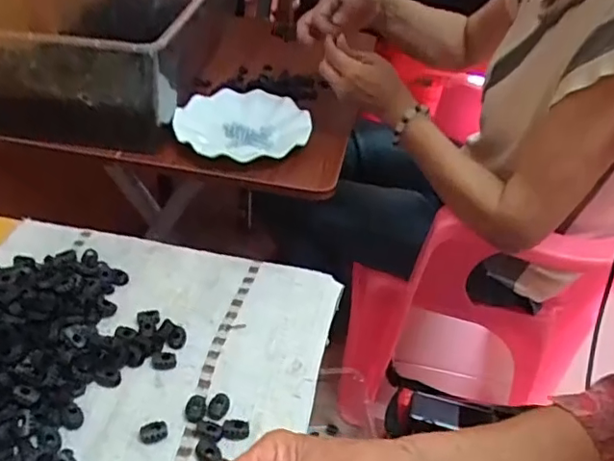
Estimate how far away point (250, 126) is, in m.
0.726
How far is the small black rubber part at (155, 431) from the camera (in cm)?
44.1
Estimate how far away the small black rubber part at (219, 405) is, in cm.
46.0
